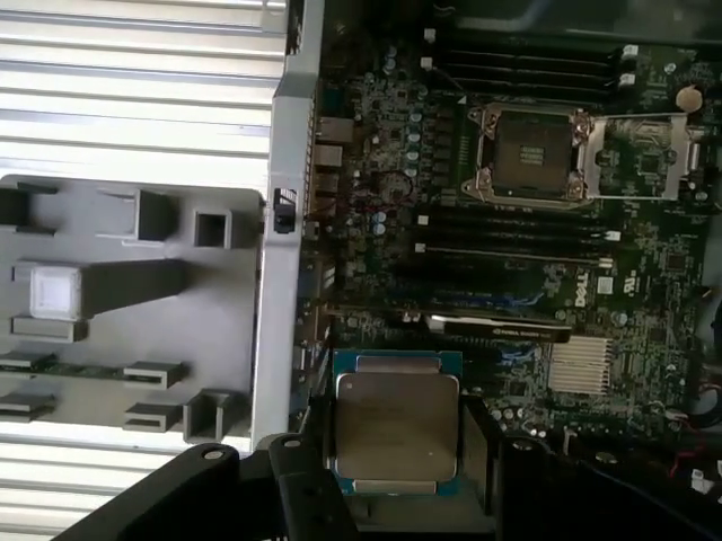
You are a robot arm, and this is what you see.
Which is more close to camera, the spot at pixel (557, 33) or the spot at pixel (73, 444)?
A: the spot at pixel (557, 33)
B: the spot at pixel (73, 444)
A: the spot at pixel (557, 33)
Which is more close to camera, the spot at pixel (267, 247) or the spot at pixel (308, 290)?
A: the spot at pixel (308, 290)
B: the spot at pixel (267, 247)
B: the spot at pixel (267, 247)
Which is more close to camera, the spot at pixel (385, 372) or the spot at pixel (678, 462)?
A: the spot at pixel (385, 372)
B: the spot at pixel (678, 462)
A: the spot at pixel (385, 372)
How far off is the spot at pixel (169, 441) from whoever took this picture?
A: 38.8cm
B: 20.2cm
A: 38.8cm
